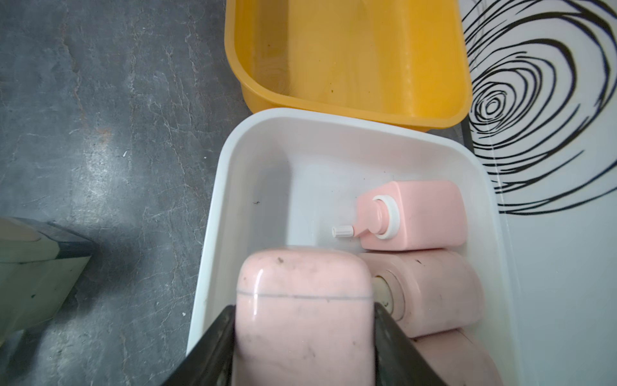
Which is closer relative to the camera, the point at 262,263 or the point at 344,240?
the point at 262,263

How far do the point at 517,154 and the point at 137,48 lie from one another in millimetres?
475

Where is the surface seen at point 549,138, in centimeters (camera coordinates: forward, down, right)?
(25.7, -6.0, 29.6)

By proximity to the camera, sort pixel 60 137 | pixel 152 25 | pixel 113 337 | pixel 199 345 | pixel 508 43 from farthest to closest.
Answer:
pixel 508 43 > pixel 152 25 > pixel 60 137 > pixel 113 337 > pixel 199 345

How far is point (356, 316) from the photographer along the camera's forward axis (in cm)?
7.6

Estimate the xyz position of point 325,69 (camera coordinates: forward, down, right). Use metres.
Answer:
(0.272, -0.144, 0.029)

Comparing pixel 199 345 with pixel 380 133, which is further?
pixel 380 133

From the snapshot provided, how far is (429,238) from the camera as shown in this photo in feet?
0.555

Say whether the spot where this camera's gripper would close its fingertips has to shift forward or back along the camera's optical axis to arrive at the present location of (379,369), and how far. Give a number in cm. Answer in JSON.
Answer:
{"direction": "back", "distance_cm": 1.7}

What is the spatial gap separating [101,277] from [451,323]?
280 mm

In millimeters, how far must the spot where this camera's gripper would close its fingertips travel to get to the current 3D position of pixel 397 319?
97

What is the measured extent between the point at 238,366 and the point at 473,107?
17.18 inches

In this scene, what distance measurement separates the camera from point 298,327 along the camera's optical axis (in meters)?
0.074

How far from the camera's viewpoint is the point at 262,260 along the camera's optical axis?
0.079 m

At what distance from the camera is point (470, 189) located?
0.701ft

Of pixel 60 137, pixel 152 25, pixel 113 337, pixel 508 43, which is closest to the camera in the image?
pixel 113 337

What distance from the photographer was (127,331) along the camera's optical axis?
18.0cm

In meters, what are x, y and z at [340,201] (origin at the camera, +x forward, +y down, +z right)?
(0.241, 0.010, 0.043)

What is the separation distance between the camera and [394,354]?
70 mm

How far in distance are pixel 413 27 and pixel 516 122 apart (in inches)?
7.21

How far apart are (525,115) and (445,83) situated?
134 millimetres

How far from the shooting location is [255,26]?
26.2cm

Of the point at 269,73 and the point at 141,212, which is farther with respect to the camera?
the point at 269,73

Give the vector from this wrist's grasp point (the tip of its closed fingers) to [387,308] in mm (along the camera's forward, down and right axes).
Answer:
(59, 27, 61)

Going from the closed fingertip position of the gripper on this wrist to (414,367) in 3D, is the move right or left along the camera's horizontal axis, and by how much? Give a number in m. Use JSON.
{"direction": "right", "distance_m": 0.032}

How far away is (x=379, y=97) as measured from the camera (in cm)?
28.0

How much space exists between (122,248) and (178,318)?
0.076 m
